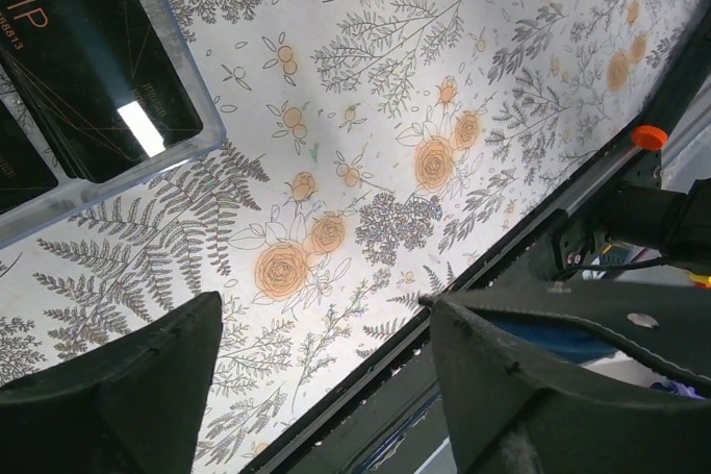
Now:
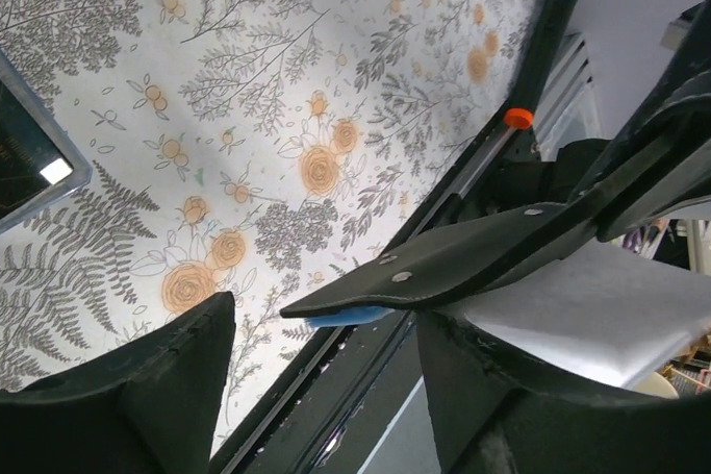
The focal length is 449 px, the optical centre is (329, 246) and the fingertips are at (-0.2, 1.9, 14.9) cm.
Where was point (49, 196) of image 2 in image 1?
[175, 155]
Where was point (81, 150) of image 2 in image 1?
[214, 110]
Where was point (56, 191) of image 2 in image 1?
[183, 150]
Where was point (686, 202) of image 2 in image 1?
out of view
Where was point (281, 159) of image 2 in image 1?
[398, 146]
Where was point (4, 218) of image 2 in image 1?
[127, 171]
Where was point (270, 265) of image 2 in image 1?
[365, 256]
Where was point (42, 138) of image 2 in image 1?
[178, 89]
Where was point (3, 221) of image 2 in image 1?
[125, 174]
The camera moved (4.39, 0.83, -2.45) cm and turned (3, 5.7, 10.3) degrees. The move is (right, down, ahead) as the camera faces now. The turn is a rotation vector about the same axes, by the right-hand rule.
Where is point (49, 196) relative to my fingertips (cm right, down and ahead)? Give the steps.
Same point in image 1: (175, 155)
Lens distortion: small
With the camera's turn undone = (175, 155) rotated by (-3, -5.7, -10.3) degrees = (112, 210)
Shift in x = 112 - 49 = 63 px
Pixels from centre = 112 - 329 = -217 px
Depth = (focal length * move right - pixels from centre * move ahead) / shift = (449 * 4.39 - (-217) * (-2.45)) / 63 = (1971.11 - 531.65) / 63 = 1439.46 / 63 = 22.8 cm
Right of the camera = (x - centre x) * depth / focal length = (49 - 329) * 22.8 / 449 = -14.2 cm
Down from the camera = (y - centre y) * depth / focal length = (196 - 246) * 22.8 / 449 = -2.5 cm
From the fingertips = (right, down, depth) - fingertips = (-14.2, -2.5, 22.8) - (-0.2, 1.9, 14.9) = (-14.0, -4.4, 7.9) cm
Between the fingers? no
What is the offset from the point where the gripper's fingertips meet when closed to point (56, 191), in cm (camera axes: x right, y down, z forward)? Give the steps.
Same point in image 1: (183, 150)
Lens distortion: small
With the camera's turn undone = (183, 150) rotated by (-3, -5.7, -10.3) degrees = (120, 203)
Shift in x = 120 - 56 = 64 px
Pixels from centre = 120 - 329 = -209 px
Depth = (focal length * move right - pixels from centre * move ahead) / shift = (449 * 4.39 - (-209) * (-2.45)) / 64 = (1971.11 - 512.05) / 64 = 1459.06 / 64 = 22.8 cm
Right of the camera = (x - centre x) * depth / focal length = (56 - 329) * 22.8 / 449 = -13.9 cm
Down from the camera = (y - centre y) * depth / focal length = (191 - 246) * 22.8 / 449 = -2.8 cm
From the fingertips = (right, down, depth) - fingertips = (-13.9, -2.8, 22.8) - (-0.2, 1.9, 14.9) = (-13.7, -4.7, 7.9) cm
Between the fingers? no
